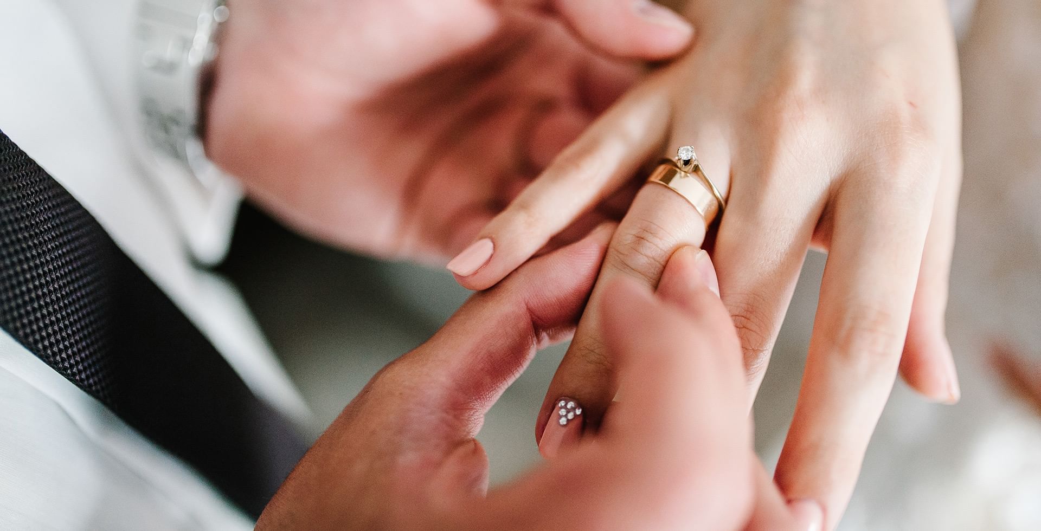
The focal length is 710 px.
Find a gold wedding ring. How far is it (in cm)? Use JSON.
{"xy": [690, 183], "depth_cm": 16.6}
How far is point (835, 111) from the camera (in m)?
0.168
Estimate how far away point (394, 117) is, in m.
0.233
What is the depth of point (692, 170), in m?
0.168
